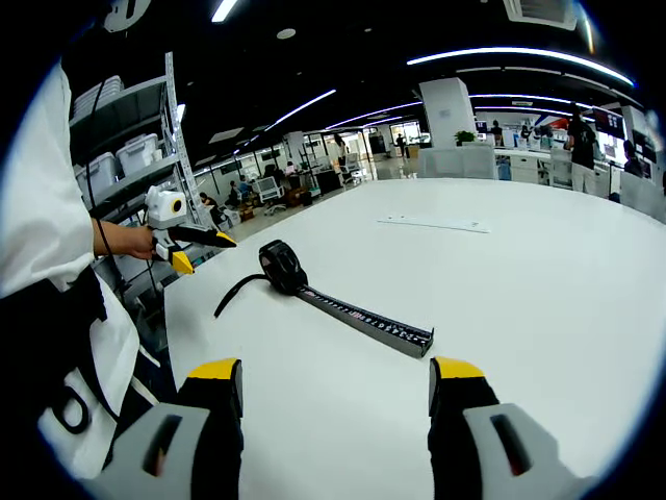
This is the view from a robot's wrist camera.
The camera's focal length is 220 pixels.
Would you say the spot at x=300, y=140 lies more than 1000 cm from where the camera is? No
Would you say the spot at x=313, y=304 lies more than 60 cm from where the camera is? No
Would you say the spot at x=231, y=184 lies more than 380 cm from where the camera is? Yes
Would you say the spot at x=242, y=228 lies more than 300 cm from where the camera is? Yes
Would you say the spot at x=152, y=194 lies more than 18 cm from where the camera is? Yes
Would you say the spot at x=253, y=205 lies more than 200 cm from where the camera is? Yes
